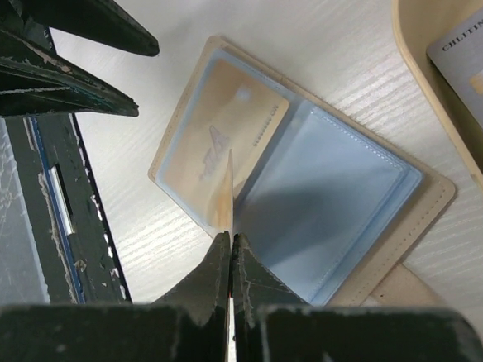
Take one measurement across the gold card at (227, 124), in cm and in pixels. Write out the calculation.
Real size ≈ 8.8 cm
Edges: (181, 204), (254, 79)
Apparent size = √((254 − 181)² + (204 − 79)²) = 145 px
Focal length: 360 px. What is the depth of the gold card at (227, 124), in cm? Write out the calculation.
Depth = focal length × real size / apparent size = 360 × 8.8 / 145 = 21.8 cm
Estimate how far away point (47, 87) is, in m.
0.17
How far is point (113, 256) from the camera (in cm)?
28.9
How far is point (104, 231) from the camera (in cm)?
29.5
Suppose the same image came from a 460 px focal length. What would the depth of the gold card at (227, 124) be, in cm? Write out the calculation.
Depth = focal length × real size / apparent size = 460 × 8.8 / 145 = 27.9 cm
